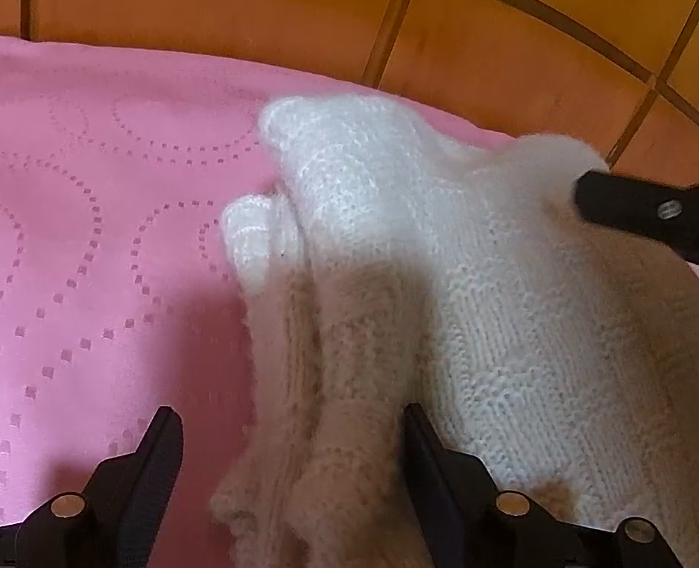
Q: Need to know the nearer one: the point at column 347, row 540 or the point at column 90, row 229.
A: point at column 347, row 540
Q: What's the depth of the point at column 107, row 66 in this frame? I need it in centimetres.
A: 34.2
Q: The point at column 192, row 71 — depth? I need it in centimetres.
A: 37.6
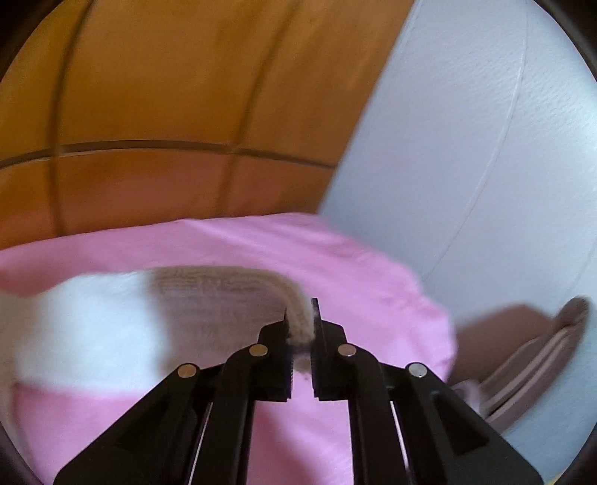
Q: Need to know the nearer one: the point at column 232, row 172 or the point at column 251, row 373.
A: point at column 251, row 373
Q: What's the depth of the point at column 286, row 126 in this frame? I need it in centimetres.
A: 53.0
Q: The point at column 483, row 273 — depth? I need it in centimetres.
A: 51.3
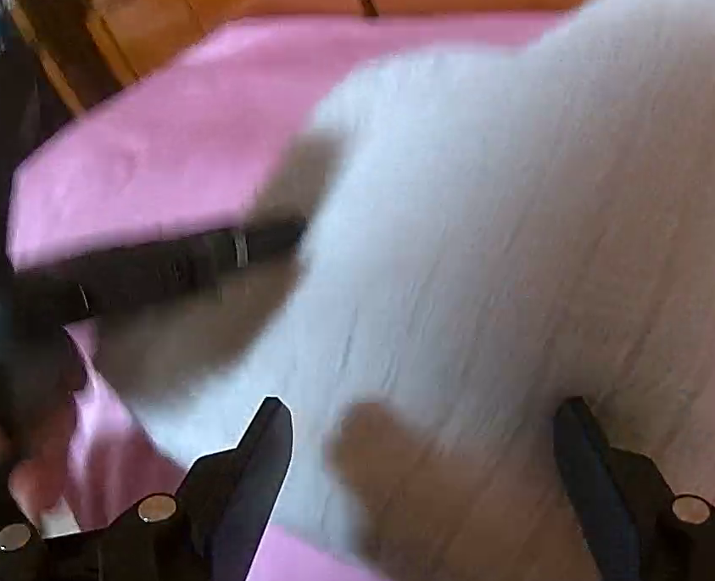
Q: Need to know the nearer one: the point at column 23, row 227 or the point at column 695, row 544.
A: point at column 695, row 544
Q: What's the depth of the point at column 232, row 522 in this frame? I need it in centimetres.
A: 8.0
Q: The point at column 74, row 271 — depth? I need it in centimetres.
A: 15.2
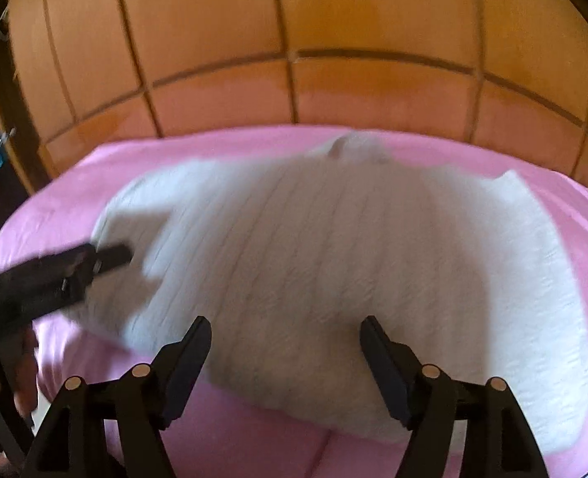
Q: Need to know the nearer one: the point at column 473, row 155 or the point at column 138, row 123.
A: point at column 473, row 155
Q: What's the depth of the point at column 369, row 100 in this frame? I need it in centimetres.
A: 46.7
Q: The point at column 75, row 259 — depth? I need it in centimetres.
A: 14.3
